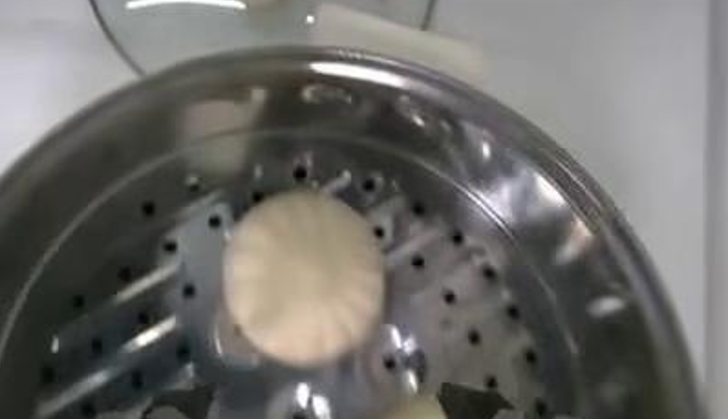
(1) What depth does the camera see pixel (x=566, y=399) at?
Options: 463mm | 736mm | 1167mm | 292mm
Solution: 292mm
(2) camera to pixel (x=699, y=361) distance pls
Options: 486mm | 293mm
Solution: 486mm
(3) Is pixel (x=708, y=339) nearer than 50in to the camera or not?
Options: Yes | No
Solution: Yes
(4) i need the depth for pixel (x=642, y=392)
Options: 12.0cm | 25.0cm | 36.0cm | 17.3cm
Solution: 25.0cm
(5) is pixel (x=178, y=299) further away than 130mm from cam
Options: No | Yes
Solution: Yes
